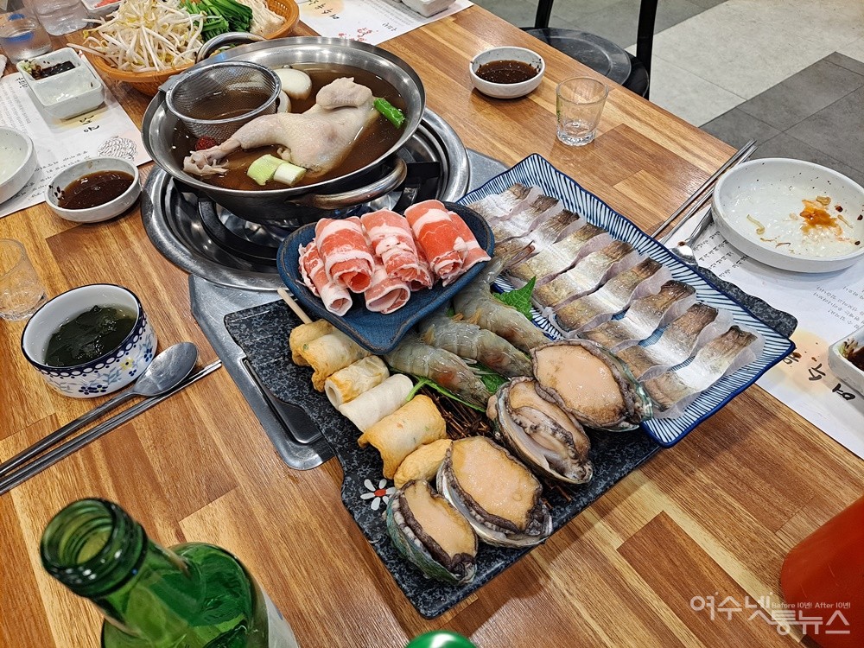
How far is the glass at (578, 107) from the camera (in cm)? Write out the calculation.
Edges: (581, 76), (581, 146)
Real size ≈ 8.4 cm
Size in the image = 146 − 76 = 70 px
Focal length ≈ 600 px
Depth = focal length × real size ÷ size in the image = 600 × 8.4 ÷ 70 = 72.0 cm
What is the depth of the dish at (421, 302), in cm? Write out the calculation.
Edges: (278, 250), (493, 250)
Real size ≈ 18.4 cm
Size in the image = 493 − 278 = 215 px
Depth = focal length × real size ÷ size in the image = 600 × 18.4 ÷ 215 = 51.3 cm
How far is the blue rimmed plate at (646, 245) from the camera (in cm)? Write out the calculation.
Edges: (529, 155), (729, 401)
Real size ≈ 28.5 cm
Size in the image = √((729 − 529)² + (401 − 155)²) = 317 px
Depth = focal length × real size ÷ size in the image = 600 × 28.5 ÷ 317 = 53.9 cm
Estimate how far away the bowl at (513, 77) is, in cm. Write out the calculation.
Edges: (469, 72), (544, 72)
Real size ≈ 10.1 cm
Size in the image = 544 − 469 = 75 px
Depth = focal length × real size ÷ size in the image = 600 × 10.1 ÷ 75 = 80.8 cm
